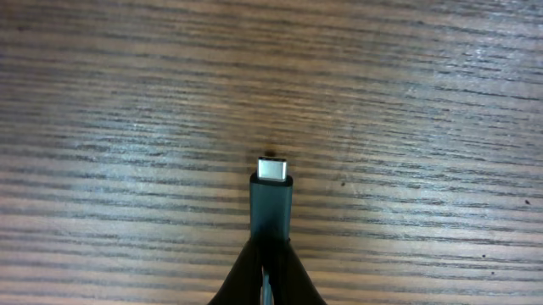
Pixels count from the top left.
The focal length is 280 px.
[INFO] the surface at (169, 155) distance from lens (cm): 8
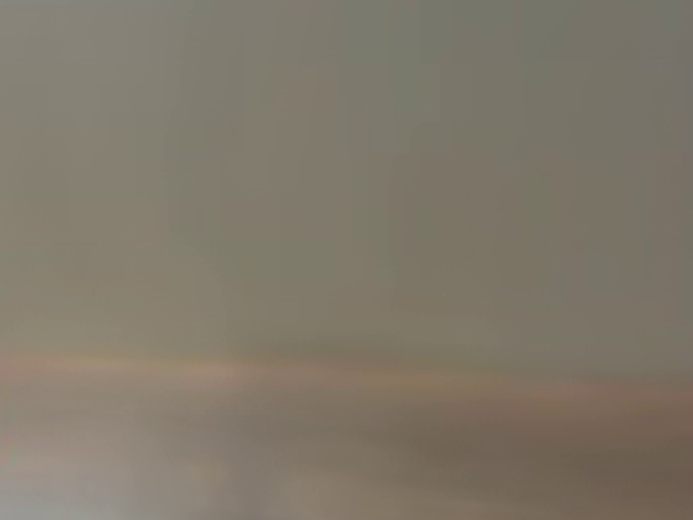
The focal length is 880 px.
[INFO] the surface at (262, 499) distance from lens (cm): 64
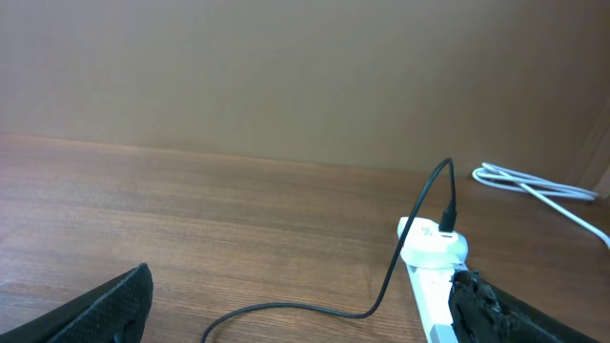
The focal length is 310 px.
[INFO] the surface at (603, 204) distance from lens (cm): 57
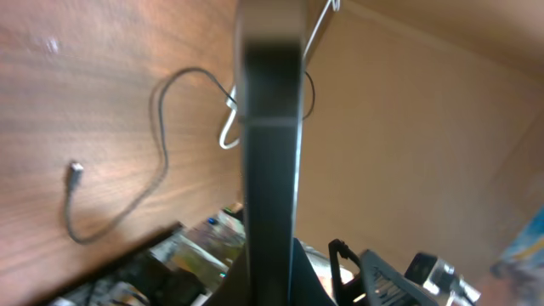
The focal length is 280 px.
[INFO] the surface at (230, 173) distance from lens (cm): 82
